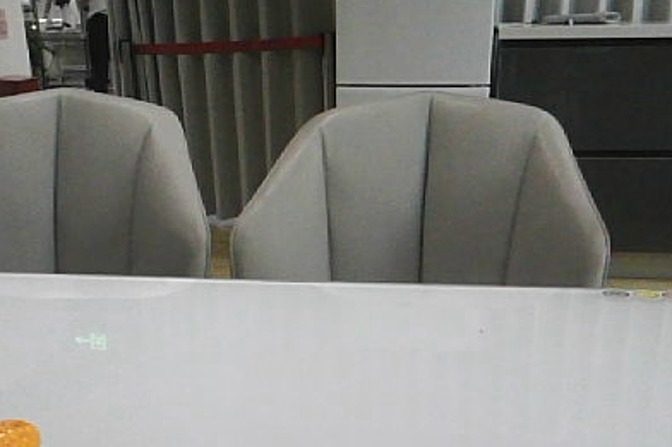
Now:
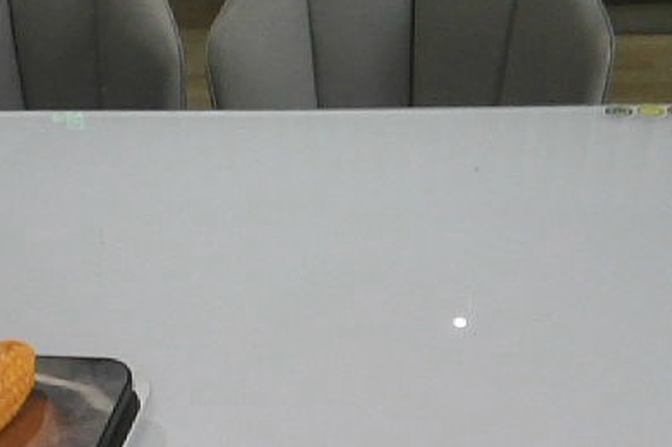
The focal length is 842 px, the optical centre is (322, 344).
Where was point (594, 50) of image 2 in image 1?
[591, 249]
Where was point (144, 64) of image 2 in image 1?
[173, 247]
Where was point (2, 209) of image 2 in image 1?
[23, 346]
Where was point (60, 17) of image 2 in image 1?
[100, 207]
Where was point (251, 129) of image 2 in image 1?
[268, 294]
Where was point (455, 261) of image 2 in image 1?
[460, 403]
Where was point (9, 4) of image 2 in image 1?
[55, 194]
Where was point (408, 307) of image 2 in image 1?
[414, 439]
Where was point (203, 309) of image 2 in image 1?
[209, 432]
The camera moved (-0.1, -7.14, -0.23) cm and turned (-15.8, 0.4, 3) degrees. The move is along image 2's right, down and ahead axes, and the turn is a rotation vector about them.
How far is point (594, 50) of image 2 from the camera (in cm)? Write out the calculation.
Match in image 1: (591, 249)
Lens distortion: small
Without the rotation = (591, 249) rotated by (15.8, -0.4, -3) degrees = (593, -15)
Parallax in y = -15 - 50 = -65 px
Pixels from centre = -15 - 344 = -359 px
Depth = (focal length · move down - pixels from centre · move ahead) / parallax = (842 · (-7.14) - (-359) · (-0.23)) / (-65) = (-6011.88 - 82.57) / (-65) = -6094.45 / (-65) = 93.8 cm
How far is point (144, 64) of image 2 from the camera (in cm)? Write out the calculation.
Match in image 1: (173, 247)
Lens distortion: small
Without the rotation = (173, 247) rotated by (15.8, -0.4, -3) degrees = (144, 6)
Parallax in y = 6 - 64 = -58 px
Pixels from centre = 6 - 344 = -338 px
Depth = (focal length · move down - pixels from centre · move ahead) / parallax = (842 · (-7.14) - (-338) · (-0.23)) / (-58) = (-6011.88 - 77.74) / (-58) = -6089.62 / (-58) = 105.0 cm
